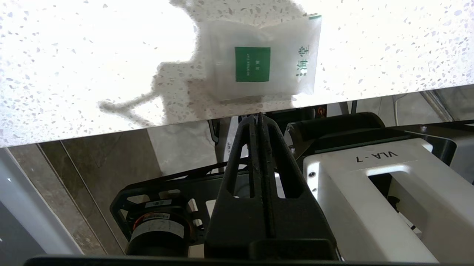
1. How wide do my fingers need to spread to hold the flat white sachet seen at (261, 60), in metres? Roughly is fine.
0.05 metres.
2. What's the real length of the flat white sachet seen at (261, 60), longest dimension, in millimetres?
90 millimetres.
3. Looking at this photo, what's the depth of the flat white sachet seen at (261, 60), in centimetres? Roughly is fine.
19 centimetres.
